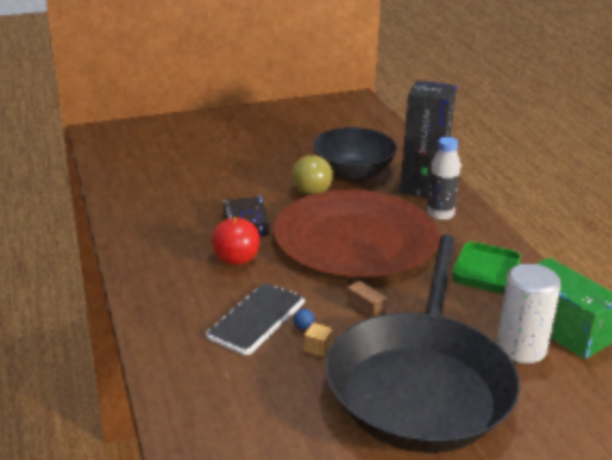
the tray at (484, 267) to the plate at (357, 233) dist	0.21m
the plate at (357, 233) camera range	1.47m
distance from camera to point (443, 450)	1.05m
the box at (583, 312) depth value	1.19m
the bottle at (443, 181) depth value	1.48m
